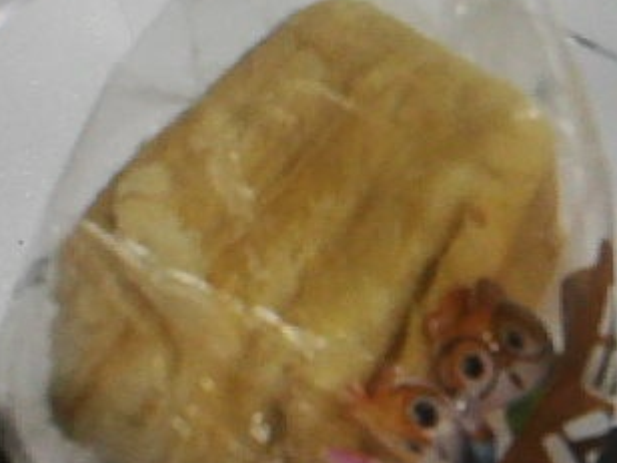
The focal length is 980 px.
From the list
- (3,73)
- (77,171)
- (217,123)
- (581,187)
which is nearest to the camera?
(217,123)

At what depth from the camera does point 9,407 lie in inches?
4.05

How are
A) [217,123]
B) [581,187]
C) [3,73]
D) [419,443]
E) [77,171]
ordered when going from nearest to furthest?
[419,443] → [217,123] → [581,187] → [77,171] → [3,73]

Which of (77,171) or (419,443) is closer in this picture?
(419,443)

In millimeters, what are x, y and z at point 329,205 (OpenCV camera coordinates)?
(2, -3, 103)

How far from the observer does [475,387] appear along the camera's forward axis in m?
0.090

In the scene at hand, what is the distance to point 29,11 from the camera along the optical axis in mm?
408

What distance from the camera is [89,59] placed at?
1.269 ft

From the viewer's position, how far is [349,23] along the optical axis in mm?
118

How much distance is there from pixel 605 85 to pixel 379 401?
10.97 inches

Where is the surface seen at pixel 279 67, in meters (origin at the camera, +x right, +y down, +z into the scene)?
(-0.003, -0.019, 0.113)

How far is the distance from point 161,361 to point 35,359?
0.015 m

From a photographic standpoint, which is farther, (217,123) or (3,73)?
(3,73)

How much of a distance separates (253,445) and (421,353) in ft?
0.058

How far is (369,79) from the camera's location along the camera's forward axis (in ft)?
0.361

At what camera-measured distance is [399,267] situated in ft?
0.314

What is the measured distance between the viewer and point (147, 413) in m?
0.092

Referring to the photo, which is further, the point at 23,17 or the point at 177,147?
the point at 23,17

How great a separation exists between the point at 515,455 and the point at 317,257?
0.089 ft

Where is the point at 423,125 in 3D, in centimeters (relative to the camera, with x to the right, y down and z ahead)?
(1.2, -1.1, 10.5)

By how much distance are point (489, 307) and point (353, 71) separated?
0.034 meters

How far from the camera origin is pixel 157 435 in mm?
91
